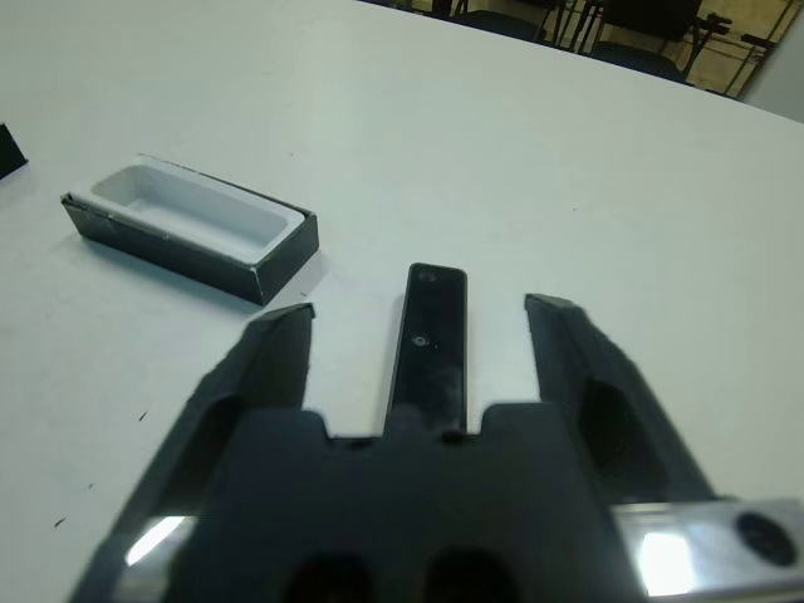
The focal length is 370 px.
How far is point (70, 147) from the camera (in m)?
0.233
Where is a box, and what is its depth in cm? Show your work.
Pixel: (244, 238)
Edge pixels: (92, 185), (302, 264)
Span in the image = √((302 - 92)² + (264 - 185)²) = 224 px
Actual span ≈ 10.4 cm
Distance from the camera = focal length × actual span / span in the image = 370 × 10.4 / 224 = 17.2 cm
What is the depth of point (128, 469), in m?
0.121
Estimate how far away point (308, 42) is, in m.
0.410
